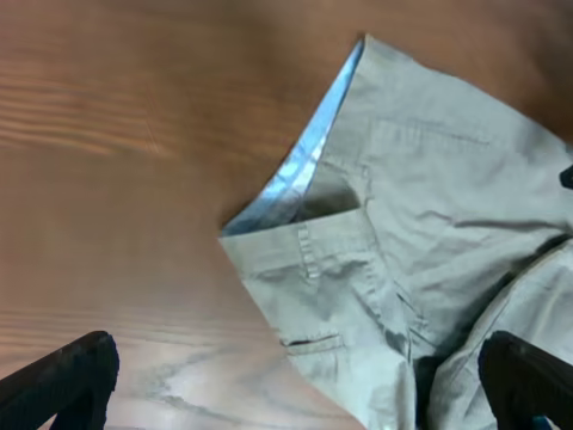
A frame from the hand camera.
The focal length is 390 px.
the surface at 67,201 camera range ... 362 mm.
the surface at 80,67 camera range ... 374 mm.
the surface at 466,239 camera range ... 430 mm.
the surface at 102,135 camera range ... 372 mm.
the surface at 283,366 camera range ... 384 mm.
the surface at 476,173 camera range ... 440 mm.
